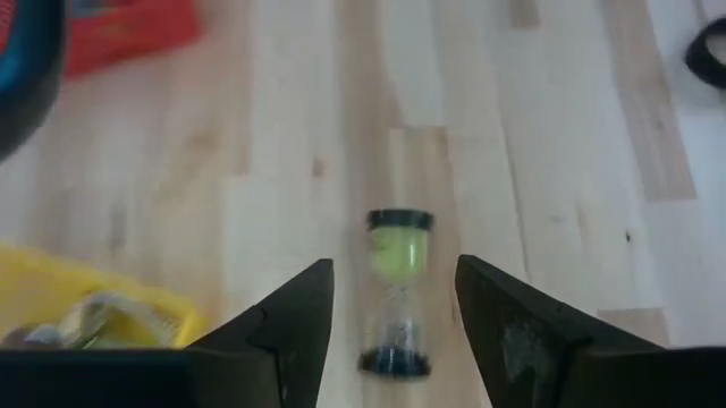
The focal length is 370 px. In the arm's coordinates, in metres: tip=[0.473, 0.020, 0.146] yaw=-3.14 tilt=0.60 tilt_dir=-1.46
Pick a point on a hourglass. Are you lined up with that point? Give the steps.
Hourglass: pixel (398, 288)
Spot straight below the gripper: (398, 288)
Error right in the image ≈ 0.000 m
Error up in the image ≈ 0.000 m
Image right, in the arm's axes = (cos(yaw), sin(yaw)) = (cos(-3.14), sin(-3.14)) = (-1.000, -0.002)
Image up, in the arm's axes = (-sin(yaw), cos(yaw)) = (0.002, -1.000)
Move = error right * image right + error up * image up = 0.000 * (-1.000, -0.002) + 0.000 * (0.002, -1.000) = (0.000, 0.000) m
Goal = tip + move = (0.473, 0.020) + (0.000, 0.000) = (0.473, 0.020) m
Length of the move = sqrt(0.000^2 + 0.000^2) = 0.000 m
Lined up (within 0.02 m)? 0.000 < 0.02, so yes
